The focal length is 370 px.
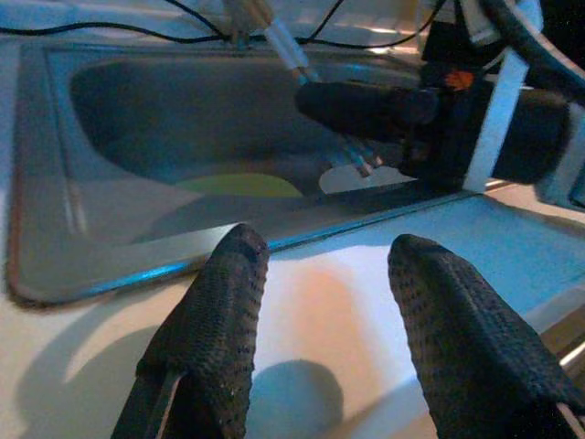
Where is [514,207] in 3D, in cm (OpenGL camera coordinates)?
(11.8, 0.6, -20.0)

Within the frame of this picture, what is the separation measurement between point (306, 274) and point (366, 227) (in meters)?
0.046

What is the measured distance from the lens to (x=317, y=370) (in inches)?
4.27

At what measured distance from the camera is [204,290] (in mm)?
70

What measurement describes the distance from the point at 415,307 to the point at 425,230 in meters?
0.098

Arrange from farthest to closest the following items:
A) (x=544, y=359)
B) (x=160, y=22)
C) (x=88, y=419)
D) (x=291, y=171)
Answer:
(x=291, y=171) → (x=160, y=22) → (x=88, y=419) → (x=544, y=359)

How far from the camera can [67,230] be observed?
0.136 meters

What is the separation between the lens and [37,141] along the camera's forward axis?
0.201 meters

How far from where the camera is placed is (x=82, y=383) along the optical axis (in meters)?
0.095

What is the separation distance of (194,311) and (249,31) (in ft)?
1.652

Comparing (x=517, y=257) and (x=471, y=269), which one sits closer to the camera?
(x=471, y=269)

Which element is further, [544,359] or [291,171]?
[291,171]

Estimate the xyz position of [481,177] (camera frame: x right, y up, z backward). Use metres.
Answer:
(0.089, 0.020, -0.179)

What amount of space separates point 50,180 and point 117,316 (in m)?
0.094

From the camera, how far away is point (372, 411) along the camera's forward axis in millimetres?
103

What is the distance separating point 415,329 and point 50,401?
90 mm

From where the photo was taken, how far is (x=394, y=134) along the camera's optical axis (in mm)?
184

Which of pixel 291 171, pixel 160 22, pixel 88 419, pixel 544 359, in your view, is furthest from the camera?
pixel 291 171

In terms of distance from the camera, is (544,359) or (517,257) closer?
(544,359)

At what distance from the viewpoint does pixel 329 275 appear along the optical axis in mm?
140

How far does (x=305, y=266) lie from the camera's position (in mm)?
142

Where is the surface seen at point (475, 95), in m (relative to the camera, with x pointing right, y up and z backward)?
(0.079, 0.054, -0.162)

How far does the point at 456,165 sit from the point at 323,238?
81 mm
